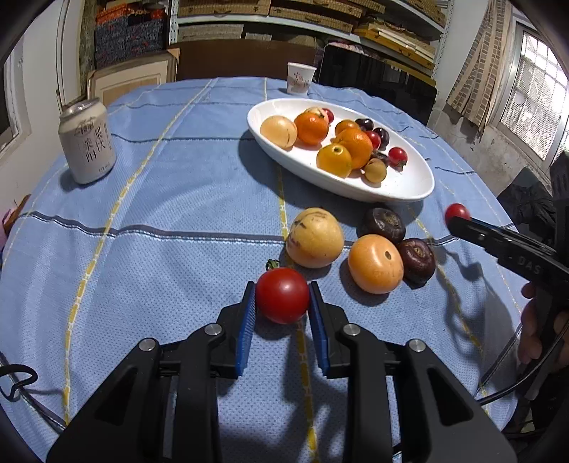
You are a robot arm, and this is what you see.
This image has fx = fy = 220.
How far into the scene is pixel (261,69), counting from the camera?
104.5 cm.
distance camera the white oval plate at pixel (409,185)
24.5 cm.
Does the red tomato at pixel (283,296) appear deeper in the image than the paper cup at pixel (301,78)?
Nope.
